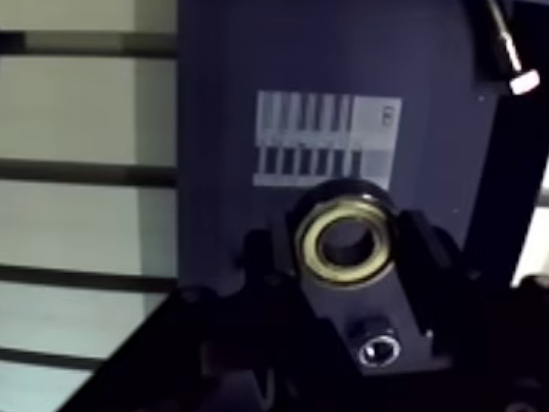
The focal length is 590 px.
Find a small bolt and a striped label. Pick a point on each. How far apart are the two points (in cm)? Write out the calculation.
Small bolt: pixel (505, 49), depth ≈ 17.8 cm
Striped label: pixel (328, 137), depth ≈ 20.3 cm
Offset in the image plane ≈ 6.4 cm
Depth offset = 20.3 - 17.8 = 2.5 cm
Total distance = sqrt(offset in the image plane^2 + depth offset^2) = sqrt(6.4^2 + 2.5^2) = 6.9 cm
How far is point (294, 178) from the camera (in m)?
0.211
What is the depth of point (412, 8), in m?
0.184
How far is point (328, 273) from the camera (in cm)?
17.4
